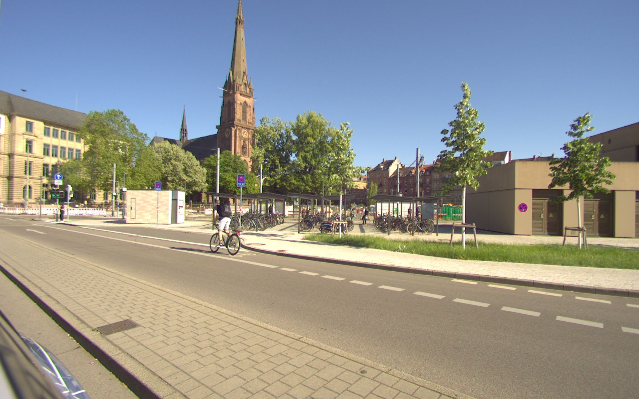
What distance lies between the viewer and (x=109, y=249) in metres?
11.8

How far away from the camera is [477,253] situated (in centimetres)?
1045

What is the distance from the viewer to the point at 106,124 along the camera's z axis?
219ft

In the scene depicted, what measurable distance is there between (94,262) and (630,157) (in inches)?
1237

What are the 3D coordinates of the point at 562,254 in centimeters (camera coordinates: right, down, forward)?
(897, 198, 1198)

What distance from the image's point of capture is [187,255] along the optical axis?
10.7 meters

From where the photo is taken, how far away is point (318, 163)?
2679 inches

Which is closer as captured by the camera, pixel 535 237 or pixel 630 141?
pixel 535 237

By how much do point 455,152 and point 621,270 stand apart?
5.61 m

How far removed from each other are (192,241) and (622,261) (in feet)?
51.6

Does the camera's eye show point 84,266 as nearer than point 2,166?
Yes

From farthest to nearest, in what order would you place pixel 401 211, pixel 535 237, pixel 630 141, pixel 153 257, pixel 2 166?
1. pixel 2 166
2. pixel 401 211
3. pixel 630 141
4. pixel 535 237
5. pixel 153 257

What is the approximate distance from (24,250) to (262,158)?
5677cm

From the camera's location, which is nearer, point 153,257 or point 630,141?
point 153,257

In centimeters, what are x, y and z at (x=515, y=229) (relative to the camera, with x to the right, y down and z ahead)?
(1247, 186, 2056)

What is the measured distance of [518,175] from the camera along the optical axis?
20.6m

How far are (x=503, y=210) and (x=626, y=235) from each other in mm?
6649

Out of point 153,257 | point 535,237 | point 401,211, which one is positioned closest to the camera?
point 153,257

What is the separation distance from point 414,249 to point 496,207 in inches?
567

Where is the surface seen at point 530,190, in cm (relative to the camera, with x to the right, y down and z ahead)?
(1333, -50, 2052)

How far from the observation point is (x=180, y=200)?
2938 centimetres

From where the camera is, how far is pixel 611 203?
20.3 meters

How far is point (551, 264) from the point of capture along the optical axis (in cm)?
973
